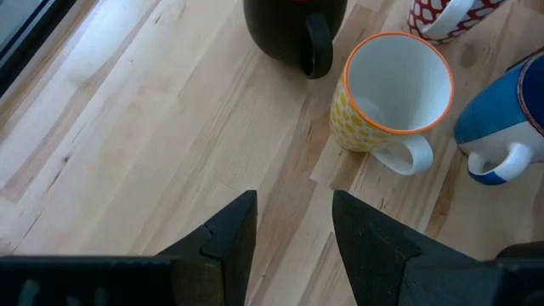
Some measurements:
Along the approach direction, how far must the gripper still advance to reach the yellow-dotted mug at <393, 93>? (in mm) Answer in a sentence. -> Moving straight along its axis, the tool tip reaches the level of the yellow-dotted mug at <393, 93> after 183 mm.
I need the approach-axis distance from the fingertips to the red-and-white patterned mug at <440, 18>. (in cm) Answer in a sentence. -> Ignoring sideways offset, the red-and-white patterned mug at <440, 18> is ahead of the fingertips along the approach axis by 17.0 cm.
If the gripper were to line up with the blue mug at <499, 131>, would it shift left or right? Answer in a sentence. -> Relative to my fingers, the blue mug at <499, 131> is on my right.
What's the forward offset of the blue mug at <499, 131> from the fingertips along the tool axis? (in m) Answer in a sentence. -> Projected onto the approach axis, the distance from the fingertips to the blue mug at <499, 131> comes to 0.131 m.
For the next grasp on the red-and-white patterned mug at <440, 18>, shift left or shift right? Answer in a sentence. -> Horizontally, the red-and-white patterned mug at <440, 18> is offset from the gripper to the right.
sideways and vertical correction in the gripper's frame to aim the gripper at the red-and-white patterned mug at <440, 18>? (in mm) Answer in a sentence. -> The sideways and vertical offset from the gripper's axis to the red-and-white patterned mug at <440, 18> is 135 mm to the right and 87 mm up.
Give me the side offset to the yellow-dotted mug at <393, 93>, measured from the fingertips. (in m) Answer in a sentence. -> Relative to the jaws, the side-to-side position of the yellow-dotted mug at <393, 93> is 0.109 m to the right.
